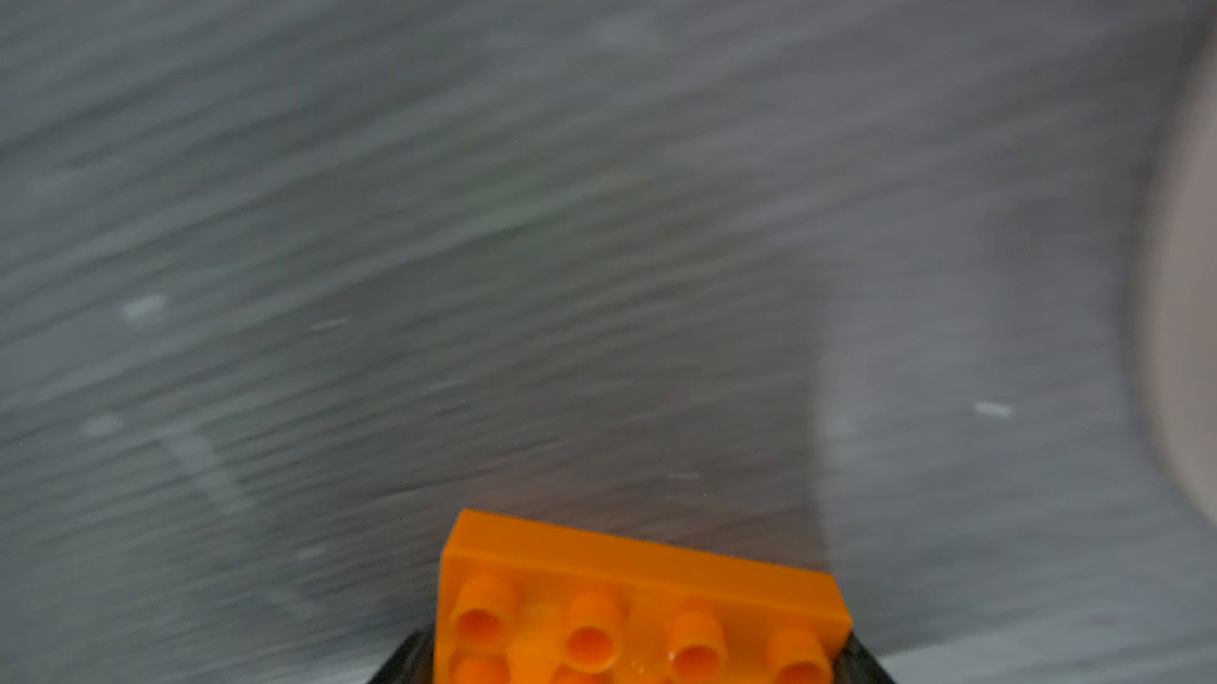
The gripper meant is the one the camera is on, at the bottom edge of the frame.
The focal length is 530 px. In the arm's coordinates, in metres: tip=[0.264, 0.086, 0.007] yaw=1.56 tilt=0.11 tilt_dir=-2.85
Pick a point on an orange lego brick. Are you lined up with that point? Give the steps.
Orange lego brick: at (595, 634)
Where the gripper would land: (648, 654)
Error right in the picture ≈ -0.008 m
Error up in the picture ≈ 0.017 m
Picture right, in the arm's axes = (cos(yaw), sin(yaw)) = (cos(1.56), sin(1.56)) = (0.011, 1.000)
Picture up, in the arm's axes = (-sin(yaw), cos(yaw)) = (-1.000, 0.011)
Move = error right * picture right + error up * picture up = -0.008 * (0.011, 1.000) + 0.017 * (-1.000, 0.011) = (-0.017, -0.008) m
Goal = tip + move = (0.264, 0.086) + (-0.017, -0.008) = (0.247, 0.078) m
Distance to move = sqrt((-0.017)^2 + (-0.008)^2) = 0.019 m
Lined up (within 0.02 m)? 0.019 < 0.02, so yes
